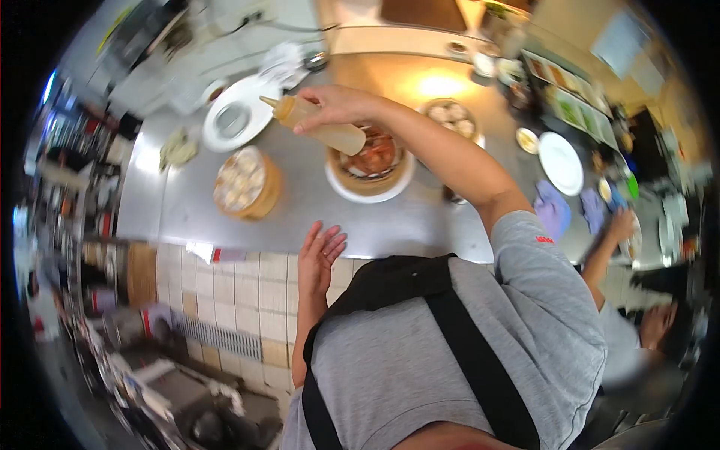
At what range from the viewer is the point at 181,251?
1469mm

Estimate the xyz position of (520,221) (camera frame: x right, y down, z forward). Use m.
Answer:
(0.174, -0.018, 0.221)

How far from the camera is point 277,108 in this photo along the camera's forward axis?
0.853ft

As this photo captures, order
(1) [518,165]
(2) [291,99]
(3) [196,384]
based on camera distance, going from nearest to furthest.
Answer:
1. (2) [291,99]
2. (1) [518,165]
3. (3) [196,384]

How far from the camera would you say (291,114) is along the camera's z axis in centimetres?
26.2

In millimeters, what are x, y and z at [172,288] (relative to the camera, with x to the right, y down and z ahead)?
(-1711, 451, 1443)

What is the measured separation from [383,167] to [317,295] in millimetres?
267

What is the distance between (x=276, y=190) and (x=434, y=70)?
2.445 meters

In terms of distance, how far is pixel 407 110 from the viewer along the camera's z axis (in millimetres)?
254

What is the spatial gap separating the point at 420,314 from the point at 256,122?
62.6 cm

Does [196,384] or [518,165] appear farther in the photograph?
[196,384]

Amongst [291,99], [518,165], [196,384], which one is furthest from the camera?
[196,384]

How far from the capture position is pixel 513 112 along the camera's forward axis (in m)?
0.510

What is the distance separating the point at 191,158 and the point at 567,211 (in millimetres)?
1127

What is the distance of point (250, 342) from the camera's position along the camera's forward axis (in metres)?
1.350

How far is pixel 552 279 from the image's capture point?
0.161 m

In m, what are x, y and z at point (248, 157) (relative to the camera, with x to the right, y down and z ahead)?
(-0.272, -0.183, 0.455)

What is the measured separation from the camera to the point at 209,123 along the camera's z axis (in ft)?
1.616

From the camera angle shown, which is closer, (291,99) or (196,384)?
(291,99)

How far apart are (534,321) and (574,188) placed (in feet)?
1.907

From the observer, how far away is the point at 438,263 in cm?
27.4

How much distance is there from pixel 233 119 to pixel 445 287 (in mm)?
652
